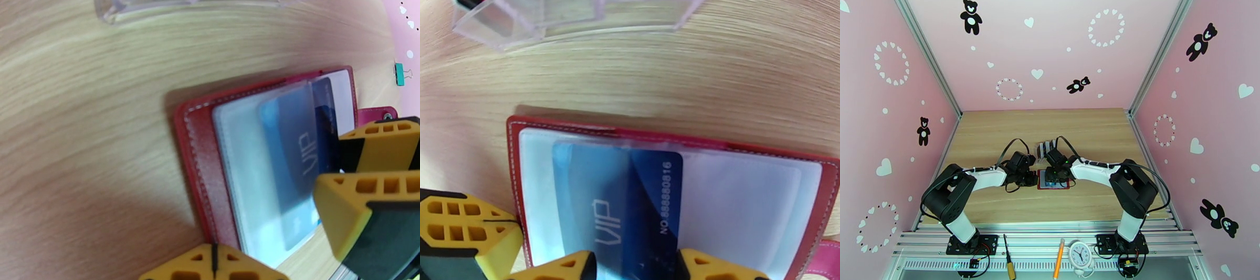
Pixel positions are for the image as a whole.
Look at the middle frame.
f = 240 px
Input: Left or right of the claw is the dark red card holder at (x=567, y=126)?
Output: Left.
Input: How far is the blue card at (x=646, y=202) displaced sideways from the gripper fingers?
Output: Right 0.3 centimeters.
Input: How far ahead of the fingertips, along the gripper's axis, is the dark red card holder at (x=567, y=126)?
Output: ~3.4 centimeters.
